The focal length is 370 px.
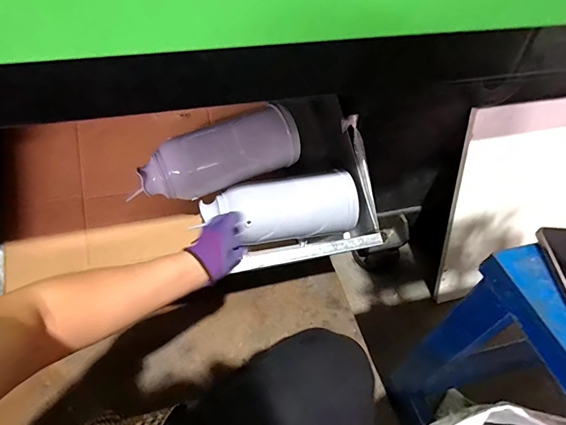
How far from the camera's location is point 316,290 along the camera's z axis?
40.00 inches

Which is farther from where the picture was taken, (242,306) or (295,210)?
(242,306)

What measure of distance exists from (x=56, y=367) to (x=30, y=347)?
0.626m

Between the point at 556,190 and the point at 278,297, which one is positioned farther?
the point at 556,190

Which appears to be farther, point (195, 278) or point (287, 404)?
point (195, 278)

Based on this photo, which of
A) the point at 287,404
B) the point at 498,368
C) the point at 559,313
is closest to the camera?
the point at 287,404

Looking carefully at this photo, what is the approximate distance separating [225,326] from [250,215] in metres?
0.316

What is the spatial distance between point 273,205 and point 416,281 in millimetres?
670

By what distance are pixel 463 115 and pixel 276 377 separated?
0.784 meters

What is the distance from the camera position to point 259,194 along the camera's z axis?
855 mm

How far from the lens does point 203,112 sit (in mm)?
985

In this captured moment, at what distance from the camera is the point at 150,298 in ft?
1.610

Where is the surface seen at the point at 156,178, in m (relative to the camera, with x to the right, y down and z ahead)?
(-0.275, -0.075, 0.791)

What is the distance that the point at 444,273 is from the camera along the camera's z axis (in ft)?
3.717

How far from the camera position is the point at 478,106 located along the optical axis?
34.50 inches

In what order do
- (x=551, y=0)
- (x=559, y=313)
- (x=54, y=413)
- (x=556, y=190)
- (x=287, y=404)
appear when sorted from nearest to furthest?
(x=287, y=404) < (x=559, y=313) < (x=551, y=0) < (x=54, y=413) < (x=556, y=190)

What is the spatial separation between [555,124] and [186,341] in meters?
1.118

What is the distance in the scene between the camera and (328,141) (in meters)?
1.092

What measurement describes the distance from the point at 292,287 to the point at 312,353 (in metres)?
0.612

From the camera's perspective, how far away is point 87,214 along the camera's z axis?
2.901 ft

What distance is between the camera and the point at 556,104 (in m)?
0.963

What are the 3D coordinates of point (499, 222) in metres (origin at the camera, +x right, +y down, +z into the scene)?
(0.622, 0.027, 1.087)

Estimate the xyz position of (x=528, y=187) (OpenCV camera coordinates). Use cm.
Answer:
(69.6, -7.3, 107.5)
